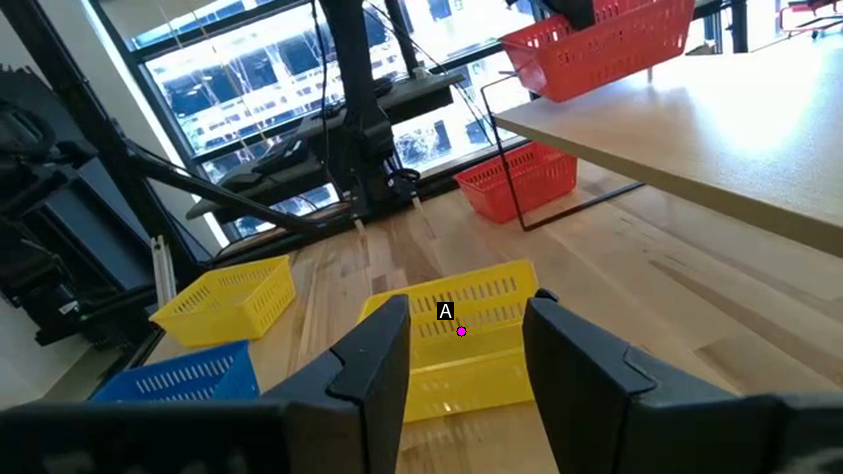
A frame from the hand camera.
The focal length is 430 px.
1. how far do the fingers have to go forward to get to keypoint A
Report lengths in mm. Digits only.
242
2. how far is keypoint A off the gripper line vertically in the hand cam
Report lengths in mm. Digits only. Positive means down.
162
